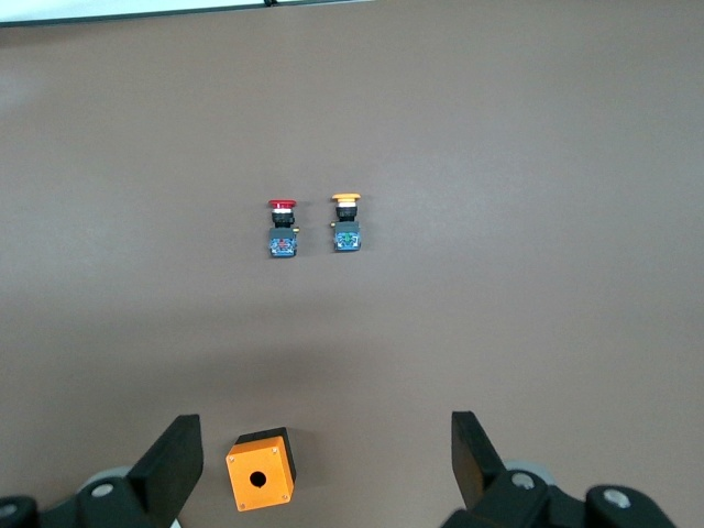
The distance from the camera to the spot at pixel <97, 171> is 602 mm.
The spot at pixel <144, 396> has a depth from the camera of 614 mm.
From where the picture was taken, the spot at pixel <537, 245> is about 597 mm away.
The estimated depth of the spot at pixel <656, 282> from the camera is 596 mm.
